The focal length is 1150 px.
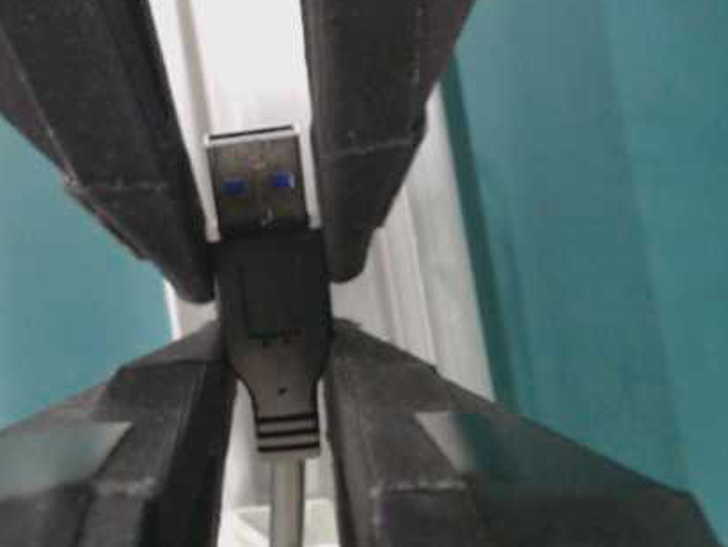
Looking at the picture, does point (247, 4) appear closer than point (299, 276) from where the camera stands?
No

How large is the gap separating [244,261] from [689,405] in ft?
0.448

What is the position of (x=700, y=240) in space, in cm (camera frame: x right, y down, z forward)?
(7.4, -0.7, 25.8)

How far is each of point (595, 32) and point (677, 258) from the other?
5.3 centimetres

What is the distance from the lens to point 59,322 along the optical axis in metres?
0.244

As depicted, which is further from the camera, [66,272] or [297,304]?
[66,272]

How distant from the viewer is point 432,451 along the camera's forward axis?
0.095 metres

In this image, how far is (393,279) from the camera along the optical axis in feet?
0.759

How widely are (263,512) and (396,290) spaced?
0.053 m

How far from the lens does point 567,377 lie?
0.252 m

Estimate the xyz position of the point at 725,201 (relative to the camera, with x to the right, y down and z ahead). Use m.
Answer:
(0.079, -0.016, 0.259)

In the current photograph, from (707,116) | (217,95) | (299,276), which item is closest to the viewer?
(299,276)

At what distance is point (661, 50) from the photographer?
0.261 meters

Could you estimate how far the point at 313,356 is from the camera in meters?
0.154

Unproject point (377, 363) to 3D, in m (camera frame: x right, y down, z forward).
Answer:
(0.001, 0.010, 0.130)

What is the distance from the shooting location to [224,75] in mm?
232

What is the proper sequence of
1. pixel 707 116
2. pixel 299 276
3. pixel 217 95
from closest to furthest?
pixel 299 276
pixel 217 95
pixel 707 116

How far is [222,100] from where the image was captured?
0.231 metres

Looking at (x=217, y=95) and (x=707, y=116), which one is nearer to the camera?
(x=217, y=95)

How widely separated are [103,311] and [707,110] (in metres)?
0.139

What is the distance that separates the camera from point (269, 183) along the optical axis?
0.151 meters

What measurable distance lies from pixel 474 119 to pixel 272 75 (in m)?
0.050

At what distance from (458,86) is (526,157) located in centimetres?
2.1
